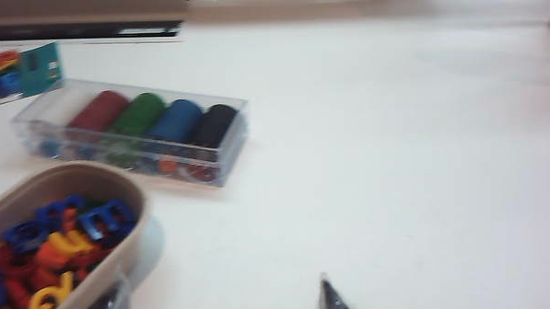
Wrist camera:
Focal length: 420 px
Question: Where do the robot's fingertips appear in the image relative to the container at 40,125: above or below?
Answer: below

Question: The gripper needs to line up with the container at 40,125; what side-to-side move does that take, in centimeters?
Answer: 19.8 left

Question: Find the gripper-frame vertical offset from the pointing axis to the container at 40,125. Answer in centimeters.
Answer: 12.2 down

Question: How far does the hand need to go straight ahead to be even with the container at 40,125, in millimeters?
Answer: 263

